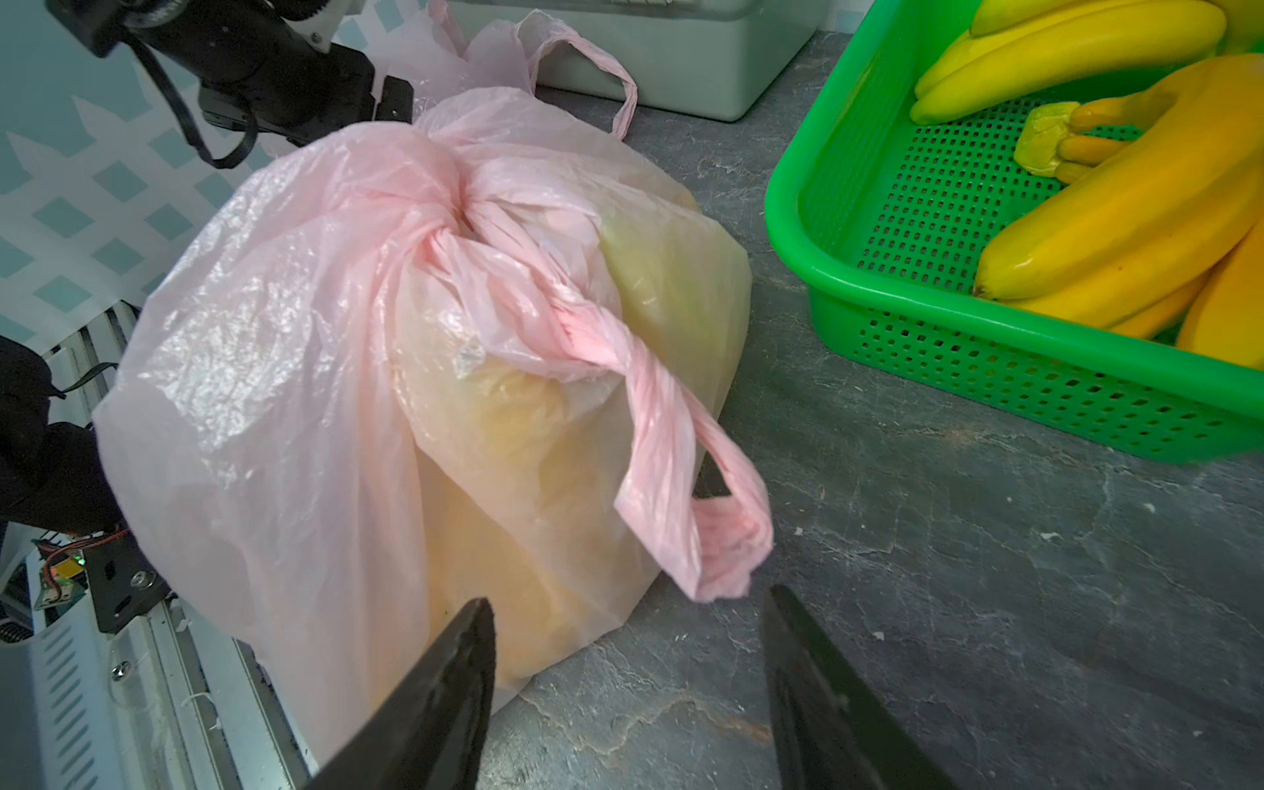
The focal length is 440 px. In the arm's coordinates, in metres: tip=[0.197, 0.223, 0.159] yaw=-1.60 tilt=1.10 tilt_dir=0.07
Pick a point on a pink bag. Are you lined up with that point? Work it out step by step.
Pink bag: pixel (401, 423)
Where the gripper would land, going straight down: (685, 687)
Error right in the picture ≈ -0.062 m
Error up in the picture ≈ 0.050 m
Picture right, in the arm's axes = (cos(yaw), sin(yaw)) = (cos(-1.60), sin(-1.60)) = (-0.029, -1.000)
Picture up, in the arm's axes = (-sin(yaw), cos(yaw)) = (1.000, -0.029)
Move = error right · picture right + error up · picture up = -0.062 · (-0.029, -1.000) + 0.050 · (1.000, -0.029) = (0.052, 0.061) m
Goal = tip + move = (0.197, 0.223) + (0.052, 0.061) = (0.249, 0.284) m
Length of the move = √(0.052² + 0.061²) = 0.080 m
Lined up (within 0.02 m)? 0.080 ≥ 0.02, so no
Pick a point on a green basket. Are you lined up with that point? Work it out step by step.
Green basket: pixel (893, 199)
Where the gripper would land, going straight down: (685, 687)
Error right in the picture ≈ 0.185 m
Error up in the picture ≈ 0.294 m
Picture right, in the arm's axes = (cos(yaw), sin(yaw)) = (cos(-1.60), sin(-1.60)) = (-0.029, -1.000)
Picture up, in the arm's axes = (-sin(yaw), cos(yaw)) = (1.000, -0.029)
Move = error right · picture right + error up · picture up = 0.185 · (-0.029, -1.000) + 0.294 · (1.000, -0.029) = (0.289, -0.194) m
Goal = tip + move = (0.197, 0.223) + (0.289, -0.194) = (0.486, 0.029) m
Length of the move = √(0.289² + (-0.194)²) = 0.348 m
Lined up (within 0.02 m)? 0.348 ≥ 0.02, so no
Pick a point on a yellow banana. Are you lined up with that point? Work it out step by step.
Yellow banana: pixel (1130, 201)
Where the gripper would land, going straight down: (685, 687)
Error right in the picture ≈ 0.212 m
Error up in the picture ≈ 0.155 m
Picture right, in the arm's axes = (cos(yaw), sin(yaw)) = (cos(-1.60), sin(-1.60)) = (-0.029, -1.000)
Picture up, in the arm's axes = (-sin(yaw), cos(yaw)) = (1.000, -0.029)
Move = error right · picture right + error up · picture up = 0.212 · (-0.029, -1.000) + 0.155 · (1.000, -0.029) = (0.149, -0.216) m
Goal = tip + move = (0.197, 0.223) + (0.149, -0.216) = (0.346, 0.007) m
Length of the move = √(0.149² + (-0.216)²) = 0.262 m
Lined up (within 0.02 m)? 0.262 ≥ 0.02, so no
